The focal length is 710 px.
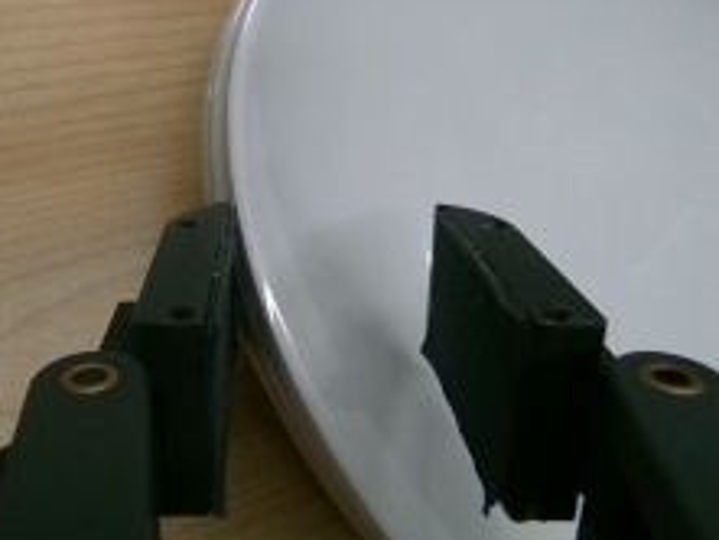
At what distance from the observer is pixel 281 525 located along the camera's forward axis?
11.8 cm

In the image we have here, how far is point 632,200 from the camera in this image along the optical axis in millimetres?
178

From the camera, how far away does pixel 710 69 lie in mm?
204

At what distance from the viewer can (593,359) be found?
0.074 m

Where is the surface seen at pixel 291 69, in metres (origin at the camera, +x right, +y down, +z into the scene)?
(-0.013, -0.037, 0.127)

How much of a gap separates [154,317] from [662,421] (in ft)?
0.155

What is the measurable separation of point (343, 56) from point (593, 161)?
0.235ft

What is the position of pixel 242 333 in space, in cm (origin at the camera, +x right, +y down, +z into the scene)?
(-1.7, 0.9, 9.9)

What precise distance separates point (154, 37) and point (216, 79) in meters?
0.044

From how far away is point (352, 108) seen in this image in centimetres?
13.9

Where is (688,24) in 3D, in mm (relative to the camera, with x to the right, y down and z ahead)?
(91, -69, 205)

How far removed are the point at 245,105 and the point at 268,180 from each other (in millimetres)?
13

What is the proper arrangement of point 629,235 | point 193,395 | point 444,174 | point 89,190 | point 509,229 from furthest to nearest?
point 629,235 → point 444,174 → point 89,190 → point 509,229 → point 193,395

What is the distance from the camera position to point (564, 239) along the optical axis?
0.163m

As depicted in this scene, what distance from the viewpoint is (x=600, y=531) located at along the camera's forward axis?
7.2cm

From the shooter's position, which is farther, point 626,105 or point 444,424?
point 626,105

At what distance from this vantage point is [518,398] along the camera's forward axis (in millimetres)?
75

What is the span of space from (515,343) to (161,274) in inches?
1.53

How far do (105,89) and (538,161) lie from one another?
10.0cm

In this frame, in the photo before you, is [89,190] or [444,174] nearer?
[89,190]

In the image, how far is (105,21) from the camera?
0.147 metres

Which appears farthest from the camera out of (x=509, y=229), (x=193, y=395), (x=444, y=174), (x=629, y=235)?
(x=629, y=235)
